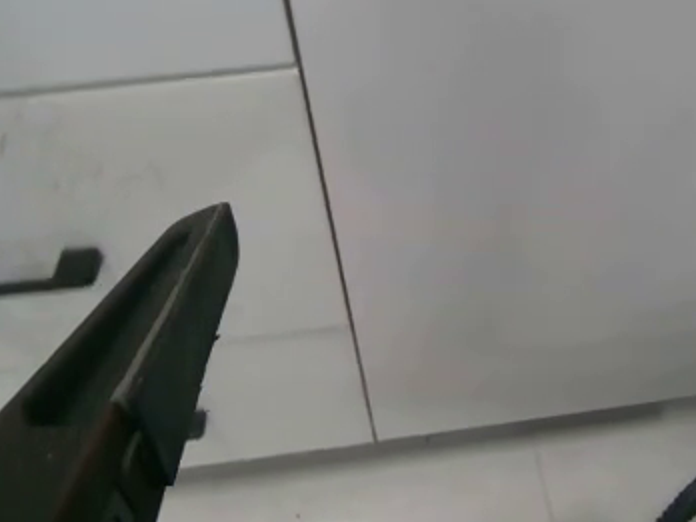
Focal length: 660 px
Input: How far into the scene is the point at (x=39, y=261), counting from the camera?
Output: approximately 40.4 centimetres
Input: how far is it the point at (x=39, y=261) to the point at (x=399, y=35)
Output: approximately 24.9 centimetres
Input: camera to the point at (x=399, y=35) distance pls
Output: approximately 29.9 centimetres
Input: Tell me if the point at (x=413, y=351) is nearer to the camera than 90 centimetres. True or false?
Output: true
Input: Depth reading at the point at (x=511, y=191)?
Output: approximately 38.8 centimetres
